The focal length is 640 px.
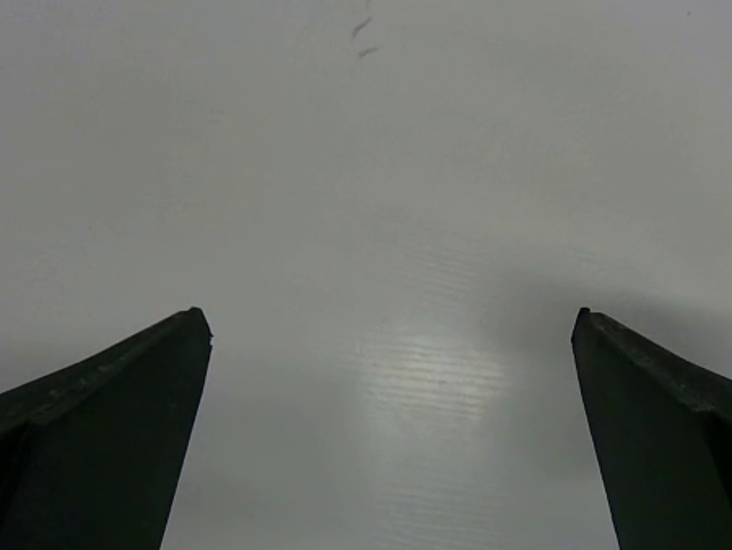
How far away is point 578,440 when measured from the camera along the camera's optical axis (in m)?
0.366

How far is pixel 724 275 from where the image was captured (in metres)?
0.396

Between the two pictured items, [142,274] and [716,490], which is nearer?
[716,490]

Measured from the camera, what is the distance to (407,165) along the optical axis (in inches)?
15.17

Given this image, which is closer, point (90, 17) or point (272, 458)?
point (272, 458)

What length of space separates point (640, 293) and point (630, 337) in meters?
0.293

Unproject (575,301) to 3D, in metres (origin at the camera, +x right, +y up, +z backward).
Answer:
(0.128, -0.016, -0.381)

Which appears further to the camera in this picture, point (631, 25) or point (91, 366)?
point (631, 25)

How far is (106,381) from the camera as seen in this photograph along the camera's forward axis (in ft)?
0.352

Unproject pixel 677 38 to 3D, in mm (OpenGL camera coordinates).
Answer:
(220, 167, -425)

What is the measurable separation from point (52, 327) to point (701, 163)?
0.408 metres

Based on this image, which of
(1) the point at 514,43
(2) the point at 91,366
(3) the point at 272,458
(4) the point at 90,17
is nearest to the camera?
(2) the point at 91,366

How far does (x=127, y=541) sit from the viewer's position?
0.115m

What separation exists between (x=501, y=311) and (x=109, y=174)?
23.7 cm

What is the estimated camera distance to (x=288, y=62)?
0.389 meters

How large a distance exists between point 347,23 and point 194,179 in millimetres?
138

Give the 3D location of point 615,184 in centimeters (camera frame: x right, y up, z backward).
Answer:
(16.2, 5.8, -39.9)

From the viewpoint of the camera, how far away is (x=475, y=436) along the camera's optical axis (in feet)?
1.182

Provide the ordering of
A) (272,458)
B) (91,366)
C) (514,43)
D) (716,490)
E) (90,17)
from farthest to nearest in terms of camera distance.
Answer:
(514,43)
(90,17)
(272,458)
(91,366)
(716,490)

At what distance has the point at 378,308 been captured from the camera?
368 millimetres

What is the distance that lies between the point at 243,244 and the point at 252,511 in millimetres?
142

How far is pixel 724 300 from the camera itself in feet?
1.288

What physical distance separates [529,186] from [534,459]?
0.164m
